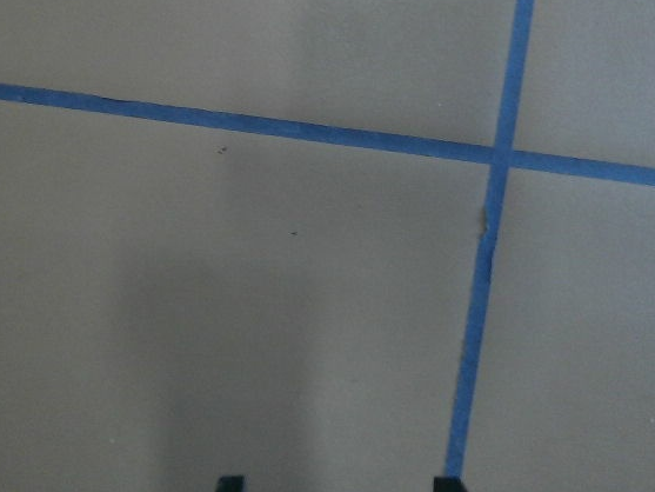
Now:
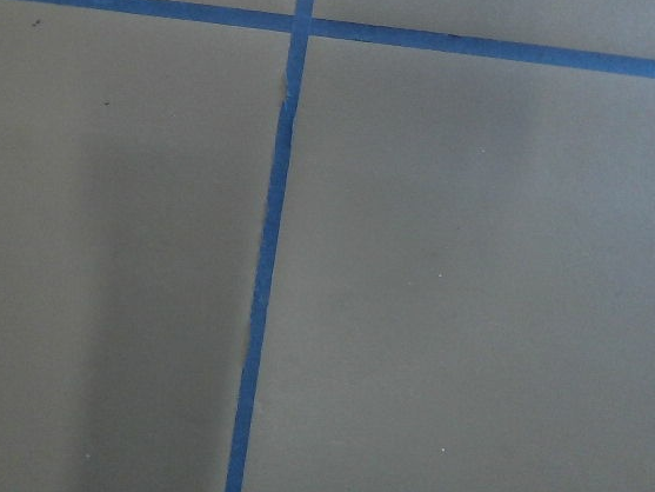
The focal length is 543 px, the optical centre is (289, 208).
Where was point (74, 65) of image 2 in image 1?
[261, 194]
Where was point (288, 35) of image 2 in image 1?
[487, 167]
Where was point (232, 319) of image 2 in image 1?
[426, 464]
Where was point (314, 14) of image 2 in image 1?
[515, 146]
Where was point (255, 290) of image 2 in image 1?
[452, 433]
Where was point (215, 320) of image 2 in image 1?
[408, 465]
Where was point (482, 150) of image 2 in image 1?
out of view
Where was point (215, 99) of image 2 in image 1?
[409, 231]
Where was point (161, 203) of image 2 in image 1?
[350, 338]
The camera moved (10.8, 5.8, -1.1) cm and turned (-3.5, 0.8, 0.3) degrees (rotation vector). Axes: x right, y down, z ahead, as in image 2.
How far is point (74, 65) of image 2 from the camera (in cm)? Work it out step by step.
In image 1: (261, 194)
Lens distortion: small
Corrected for the turn = (261, 194) rotated by (3.5, -0.8, -0.3) degrees = (253, 161)
Shift in x = 253 − 74 = 179 px
Pixels from centre = 253 − 289 = -36 px
Depth = (focal length × move right − pixels from centre × move ahead) ÷ shift = (543 × 10.8 − (-36) × (-1.1)) ÷ 179 = (5864.4 − 39.6) ÷ 179 = 5824.8 ÷ 179 = 32.5 cm
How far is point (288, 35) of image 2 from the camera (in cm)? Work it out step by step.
In image 1: (487, 167)
Lens distortion: small
Corrected for the turn = (487, 167) rotated by (3.5, -0.8, -0.3) degrees = (479, 133)
Shift in x = 479 − 288 = 191 px
Pixels from centre = 479 − 289 = 190 px
Depth = (focal length × move right − pixels from centre × move ahead) ÷ shift = (543 × 10.8 − 190 × (-1.1)) ÷ 191 = (5864.4 − (-209)) ÷ 191 = 6073.4 ÷ 191 = 31.8 cm
